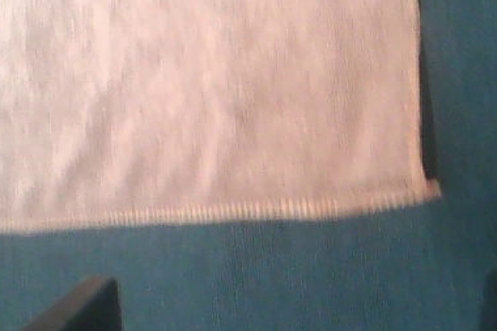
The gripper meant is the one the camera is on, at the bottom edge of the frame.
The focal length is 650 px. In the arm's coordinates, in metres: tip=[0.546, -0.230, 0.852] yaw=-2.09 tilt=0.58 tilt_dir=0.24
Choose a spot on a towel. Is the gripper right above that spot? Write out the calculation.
Towel: at (139, 32)
Going straight down, the gripper lands at: (418, 260)
Offset right in the image ≈ -0.115 m
Offset up in the image ≈ 0.086 m
Image right, in the arm's axes = (cos(yaw), sin(yaw)) = (cos(-2.09), sin(-2.09)) = (-0.496, -0.868)
Image up, in the arm's axes = (-sin(yaw), cos(yaw)) = (0.868, -0.496)
Move = offset right × image right + offset up × image up = -0.115 × (-0.496, -0.868) + 0.086 × (0.868, -0.496) = (0.132, 0.057) m
Target = tip + move = (0.546, -0.230) + (0.132, 0.057) = (0.678, -0.173) m
Length of the move = √(0.132² + 0.057²) = 0.144 m
Lined up (within 0.02 m)? 0.144 ≥ 0.02, so no
